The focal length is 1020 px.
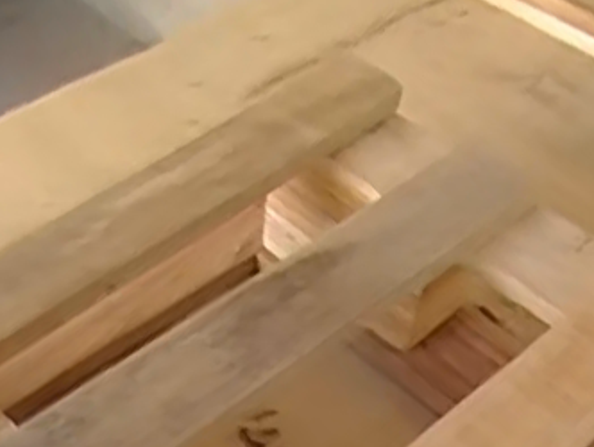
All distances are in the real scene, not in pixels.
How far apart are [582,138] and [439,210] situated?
0.329 m

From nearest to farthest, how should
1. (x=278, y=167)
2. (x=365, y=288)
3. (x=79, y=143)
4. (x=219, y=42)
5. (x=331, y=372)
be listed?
(x=365, y=288), (x=278, y=167), (x=331, y=372), (x=79, y=143), (x=219, y=42)

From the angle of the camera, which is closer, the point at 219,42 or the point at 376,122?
the point at 376,122

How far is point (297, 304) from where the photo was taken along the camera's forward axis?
460mm

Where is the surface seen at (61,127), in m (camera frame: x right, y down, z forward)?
(-0.174, -0.071, 0.752)

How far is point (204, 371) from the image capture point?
0.424 m

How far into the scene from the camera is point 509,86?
83.5 centimetres

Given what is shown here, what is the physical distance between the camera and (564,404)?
0.432 metres

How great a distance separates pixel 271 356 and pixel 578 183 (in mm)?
392

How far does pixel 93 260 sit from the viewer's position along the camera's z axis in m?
0.470

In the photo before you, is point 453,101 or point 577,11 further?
point 577,11

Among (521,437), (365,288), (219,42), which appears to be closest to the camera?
(521,437)

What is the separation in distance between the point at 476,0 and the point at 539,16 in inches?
2.23

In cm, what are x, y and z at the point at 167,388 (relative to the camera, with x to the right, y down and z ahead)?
(-5.3, 6.8, 41.4)

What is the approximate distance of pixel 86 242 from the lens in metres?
0.476

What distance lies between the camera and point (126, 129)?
786mm

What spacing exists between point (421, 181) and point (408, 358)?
13.0cm

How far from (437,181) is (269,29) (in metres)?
0.386

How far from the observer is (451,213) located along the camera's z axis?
1.683 ft

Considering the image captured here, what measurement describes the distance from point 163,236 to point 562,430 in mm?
199

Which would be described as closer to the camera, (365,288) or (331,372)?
(365,288)

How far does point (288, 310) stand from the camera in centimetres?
45.5

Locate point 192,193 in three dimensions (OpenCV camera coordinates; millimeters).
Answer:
(-52, -15, 503)
